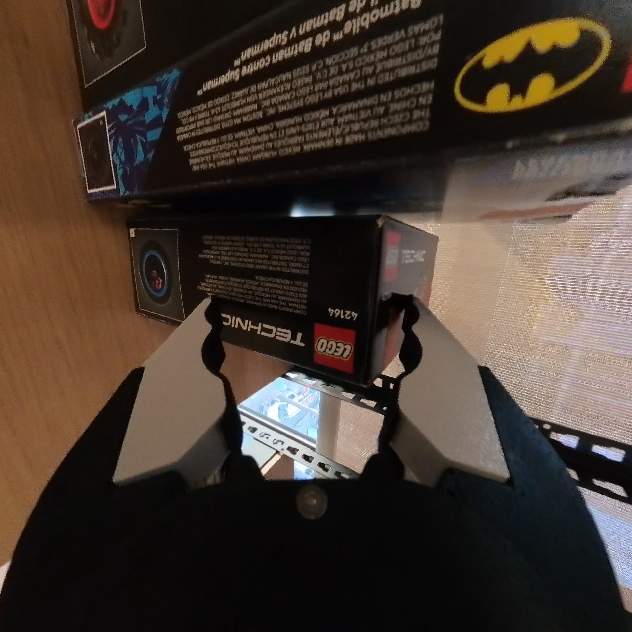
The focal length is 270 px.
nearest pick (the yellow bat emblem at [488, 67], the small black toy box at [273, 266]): the yellow bat emblem
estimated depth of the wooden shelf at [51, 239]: 16 cm
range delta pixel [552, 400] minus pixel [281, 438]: -14 cm
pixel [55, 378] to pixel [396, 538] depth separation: 13 cm
